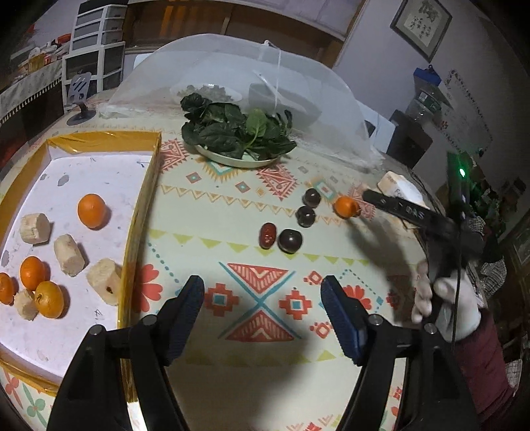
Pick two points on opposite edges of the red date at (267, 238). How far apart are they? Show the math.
Real span ≈ 3.0 cm
Endpoints: (267, 222), (267, 249)
Span in the image = 249 - 222 = 27 px
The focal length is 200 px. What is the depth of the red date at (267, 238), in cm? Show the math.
Distance = focal length * real span / span in the image = 200 * 3.0 / 27 = 22.2 cm
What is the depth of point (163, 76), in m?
0.340
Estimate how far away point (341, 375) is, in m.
0.157
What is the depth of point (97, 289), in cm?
11.6
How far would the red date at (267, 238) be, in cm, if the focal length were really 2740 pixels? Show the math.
Distance = focal length * real span / span in the image = 2740 * 3.0 / 27 = 304.4 cm
